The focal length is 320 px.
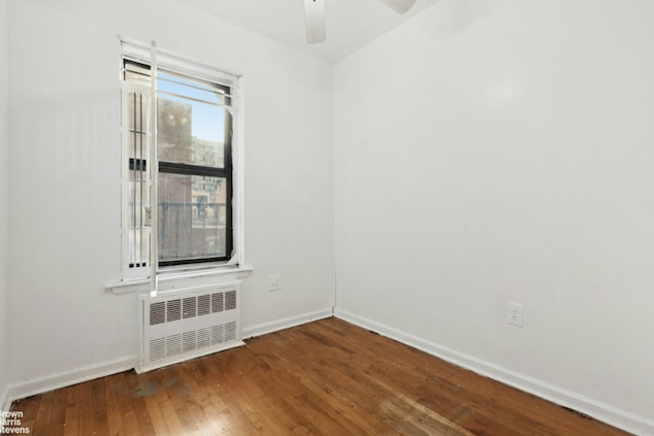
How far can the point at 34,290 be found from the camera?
186 centimetres

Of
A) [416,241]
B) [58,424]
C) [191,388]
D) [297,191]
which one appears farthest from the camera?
[297,191]

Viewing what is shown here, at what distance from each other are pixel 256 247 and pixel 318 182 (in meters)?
0.91

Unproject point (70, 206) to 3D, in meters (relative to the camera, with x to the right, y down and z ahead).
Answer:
(-1.58, -0.07, 1.95)

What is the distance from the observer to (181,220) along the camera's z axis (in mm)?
2555

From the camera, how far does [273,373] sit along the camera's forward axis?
2110mm

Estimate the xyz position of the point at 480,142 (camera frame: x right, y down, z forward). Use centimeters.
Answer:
(105, -51, 215)

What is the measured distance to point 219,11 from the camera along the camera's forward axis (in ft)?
8.02

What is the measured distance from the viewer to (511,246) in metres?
2.01

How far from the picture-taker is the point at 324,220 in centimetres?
323

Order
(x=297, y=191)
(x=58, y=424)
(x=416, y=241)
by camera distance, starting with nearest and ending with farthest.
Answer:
(x=58, y=424) → (x=416, y=241) → (x=297, y=191)

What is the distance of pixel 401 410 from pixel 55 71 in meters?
2.83

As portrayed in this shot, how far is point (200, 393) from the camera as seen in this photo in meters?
1.88

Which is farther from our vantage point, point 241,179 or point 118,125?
point 241,179

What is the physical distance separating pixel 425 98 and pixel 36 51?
2551 mm

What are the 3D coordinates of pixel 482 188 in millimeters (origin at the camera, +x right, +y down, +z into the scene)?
(1060, -204, 2146)

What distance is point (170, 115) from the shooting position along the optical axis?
2.50m

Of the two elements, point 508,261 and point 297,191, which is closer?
point 508,261

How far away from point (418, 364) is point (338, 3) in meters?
2.71

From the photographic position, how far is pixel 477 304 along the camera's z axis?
2.17m

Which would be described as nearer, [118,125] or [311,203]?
[118,125]

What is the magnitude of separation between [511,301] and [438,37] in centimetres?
195

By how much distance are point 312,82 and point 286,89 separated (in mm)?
331
